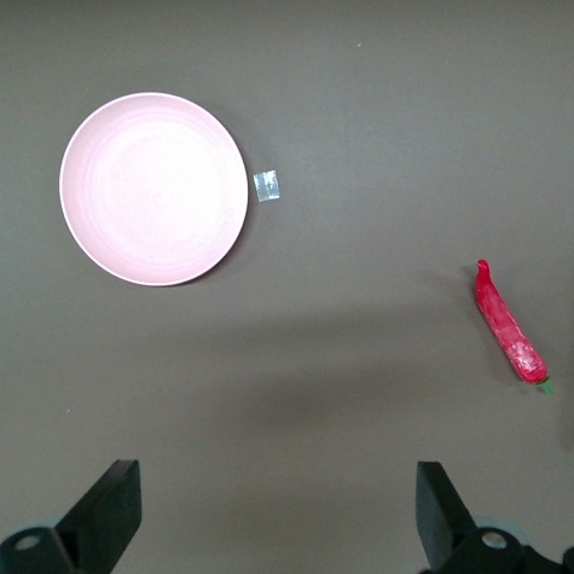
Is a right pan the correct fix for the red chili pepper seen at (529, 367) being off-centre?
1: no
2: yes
2: yes

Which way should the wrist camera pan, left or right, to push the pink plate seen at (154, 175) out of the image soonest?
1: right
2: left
1: right

